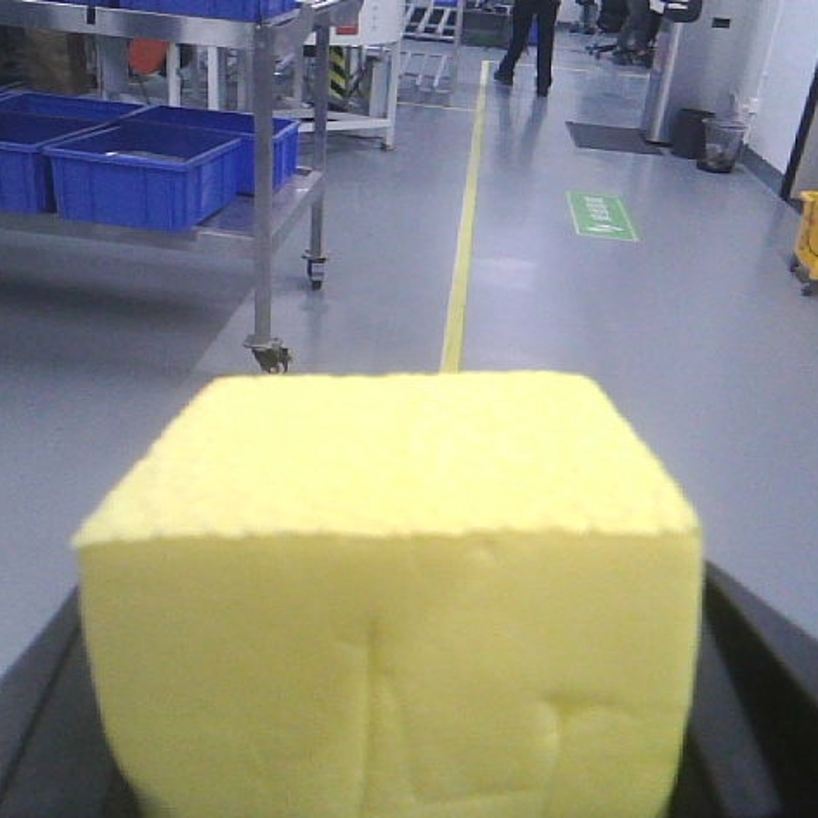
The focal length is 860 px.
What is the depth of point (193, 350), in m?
2.381
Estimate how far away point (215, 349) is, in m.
2.402
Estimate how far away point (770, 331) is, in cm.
282.3
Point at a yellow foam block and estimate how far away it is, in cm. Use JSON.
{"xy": [394, 598], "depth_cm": 7.3}
